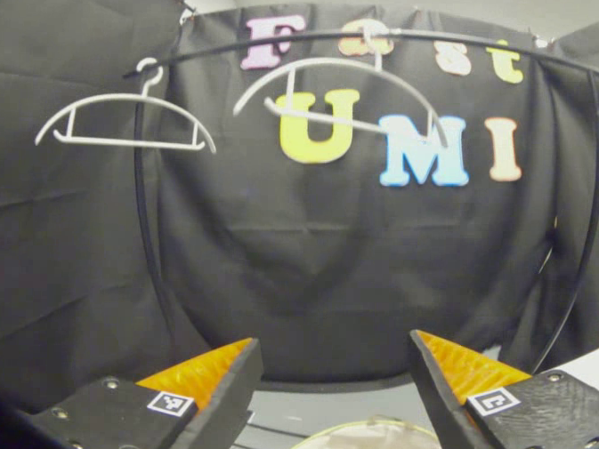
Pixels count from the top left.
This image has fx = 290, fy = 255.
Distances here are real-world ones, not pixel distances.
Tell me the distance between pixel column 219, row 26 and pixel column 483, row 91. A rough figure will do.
That's roughly 1283 millimetres.
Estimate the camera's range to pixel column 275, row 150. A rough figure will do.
Roughly 1045 millimetres from the viewpoint.
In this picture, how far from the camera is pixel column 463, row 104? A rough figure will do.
The camera is 900 millimetres from pixel column 463, row 104.
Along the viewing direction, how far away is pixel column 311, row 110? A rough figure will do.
1058 millimetres, roughly.
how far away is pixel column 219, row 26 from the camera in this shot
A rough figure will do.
Somewhere near 1036 millimetres.
